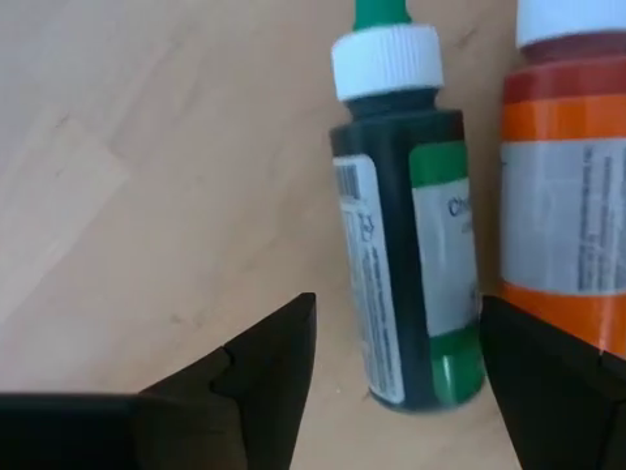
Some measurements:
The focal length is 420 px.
**Would the gripper have to move left or right to meet the orange bottle near (x=575, y=184)?**
right

**What left/right and up/down correction puts the green bottle near (x=412, y=235) dead ahead of the jaws? Give it in m. Count right and up as positive.**
+0.003, +0.022

